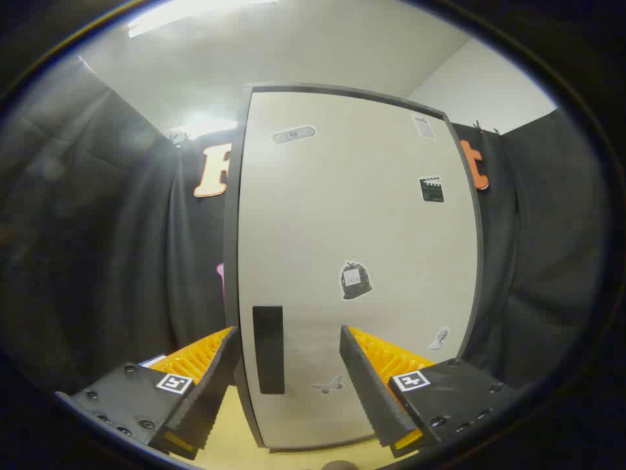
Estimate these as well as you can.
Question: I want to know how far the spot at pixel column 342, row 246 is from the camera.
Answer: 22.8 centimetres.

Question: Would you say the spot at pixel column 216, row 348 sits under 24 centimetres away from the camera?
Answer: Yes.

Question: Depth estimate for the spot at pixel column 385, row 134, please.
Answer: 25.3 centimetres.

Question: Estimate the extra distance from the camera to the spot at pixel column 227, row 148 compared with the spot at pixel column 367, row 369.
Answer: 69.0 centimetres.

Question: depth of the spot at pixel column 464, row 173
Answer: 26.3 centimetres.

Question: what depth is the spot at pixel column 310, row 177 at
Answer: 23.3 centimetres.

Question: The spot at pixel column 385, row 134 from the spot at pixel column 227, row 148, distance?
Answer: 73.6 centimetres.

